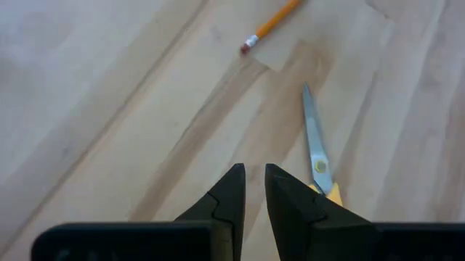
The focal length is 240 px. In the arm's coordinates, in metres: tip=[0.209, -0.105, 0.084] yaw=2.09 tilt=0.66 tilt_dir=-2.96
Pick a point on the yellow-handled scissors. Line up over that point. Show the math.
Yellow-handled scissors: at (317, 151)
Where the gripper would land: (220, 184)
Gap right in the picture ~ 0.089 m
Gap up in the picture ~ 0.030 m
Picture right, in the arm's axes = (cos(yaw), sin(yaw)) = (cos(2.09), sin(2.09)) = (-0.496, 0.868)
Picture up, in the arm's axes = (-sin(yaw), cos(yaw)) = (-0.868, -0.496)
Move = gap right * picture right + gap up * picture up = 0.089 * (-0.496, 0.868) + 0.030 * (-0.868, -0.496) = (-0.070, 0.062) m
Goal = tip + move = (0.209, -0.105) + (-0.070, 0.062) = (0.139, -0.043) m
Length of the move = sqrt((-0.070)**2 + 0.062**2) = 0.094 m
Lined up before the move (within 0.02 m)? 0.094 >= 0.02, so no
